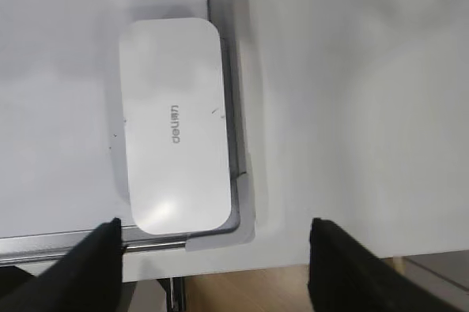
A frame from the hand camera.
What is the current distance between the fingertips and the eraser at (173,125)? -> 12 cm
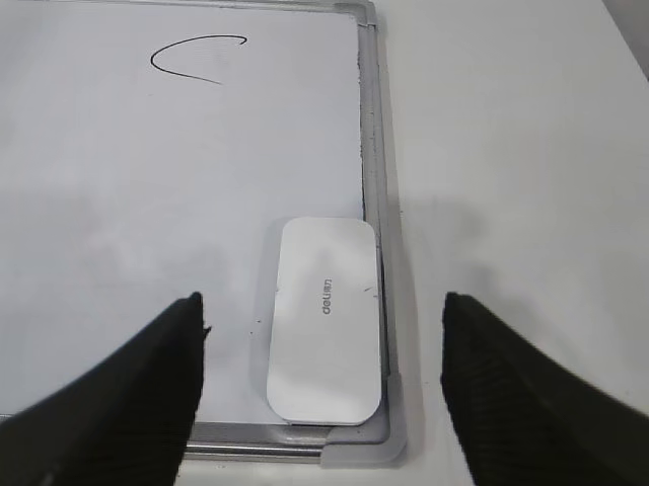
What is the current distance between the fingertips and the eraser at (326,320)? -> 17 cm
